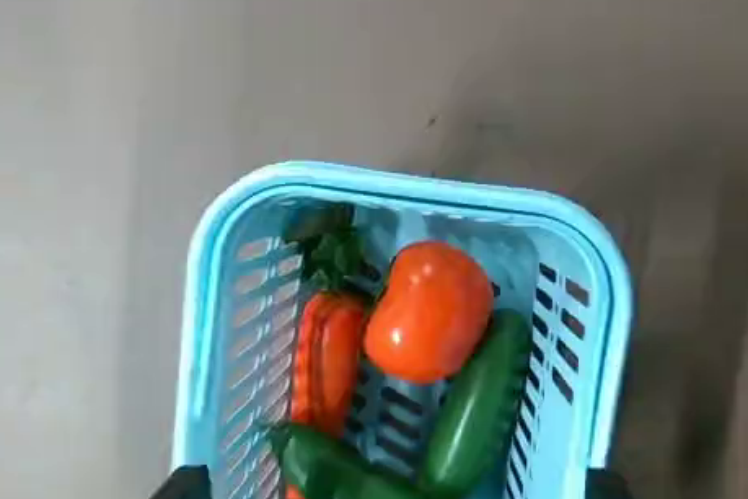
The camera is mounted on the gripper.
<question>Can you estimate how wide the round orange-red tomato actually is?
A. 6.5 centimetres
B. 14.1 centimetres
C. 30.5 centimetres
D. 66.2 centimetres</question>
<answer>A. 6.5 centimetres</answer>
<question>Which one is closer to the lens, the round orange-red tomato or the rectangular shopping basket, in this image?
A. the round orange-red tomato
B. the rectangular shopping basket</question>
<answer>B. the rectangular shopping basket</answer>
